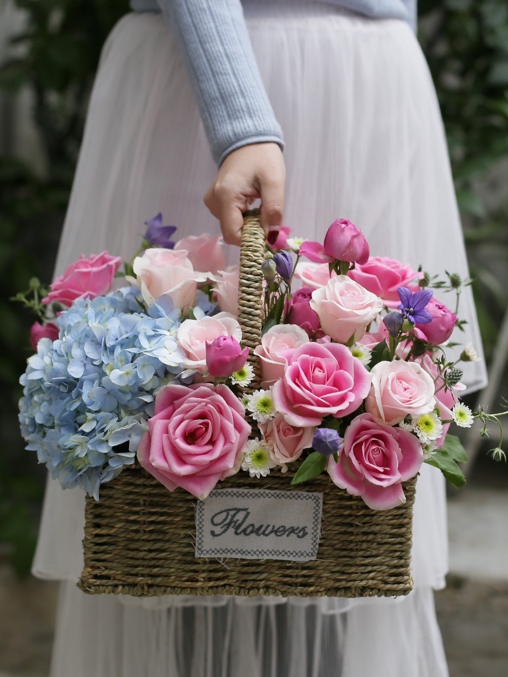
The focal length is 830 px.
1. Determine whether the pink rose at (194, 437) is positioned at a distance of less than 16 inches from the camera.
No.
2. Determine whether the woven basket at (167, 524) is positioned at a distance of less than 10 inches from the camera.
No.
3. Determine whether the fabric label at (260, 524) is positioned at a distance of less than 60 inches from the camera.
Yes.
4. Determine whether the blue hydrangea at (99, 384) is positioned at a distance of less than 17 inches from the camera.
No.
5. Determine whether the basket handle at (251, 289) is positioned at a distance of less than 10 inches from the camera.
No.
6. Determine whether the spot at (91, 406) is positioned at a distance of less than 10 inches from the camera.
No.
